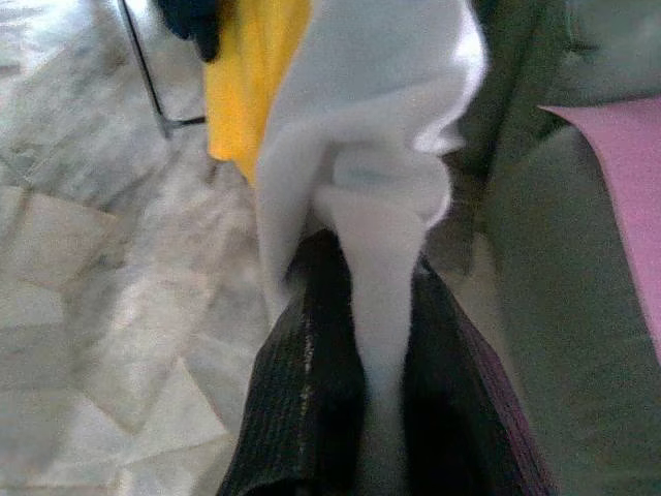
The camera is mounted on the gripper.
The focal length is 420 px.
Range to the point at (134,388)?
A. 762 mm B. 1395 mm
A.
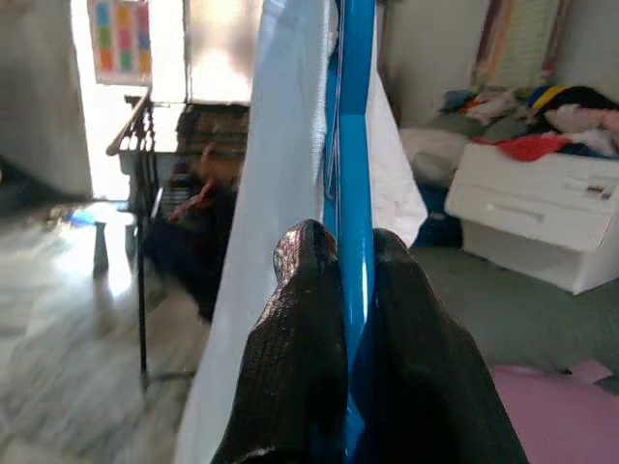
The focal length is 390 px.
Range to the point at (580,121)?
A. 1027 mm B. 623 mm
A.
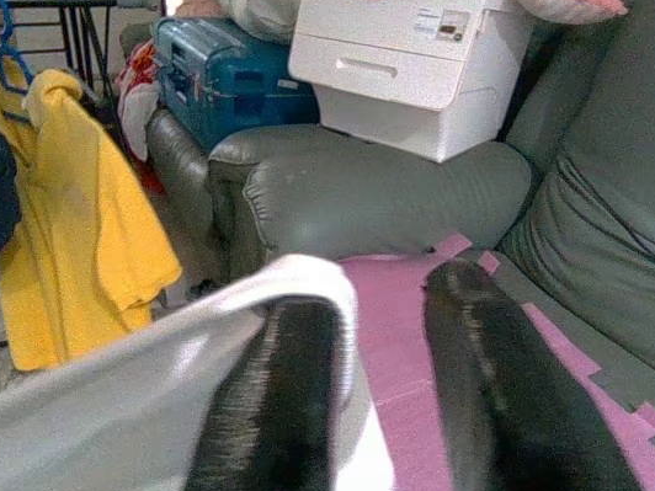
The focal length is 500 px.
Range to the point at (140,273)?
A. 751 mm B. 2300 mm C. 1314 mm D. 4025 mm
A.
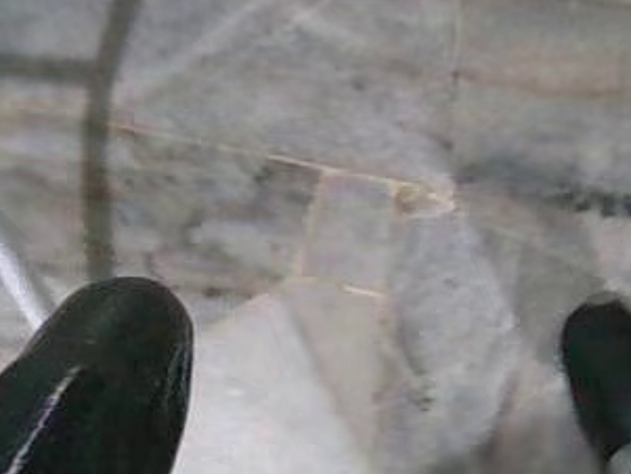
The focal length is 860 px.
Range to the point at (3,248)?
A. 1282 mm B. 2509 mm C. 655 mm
C.
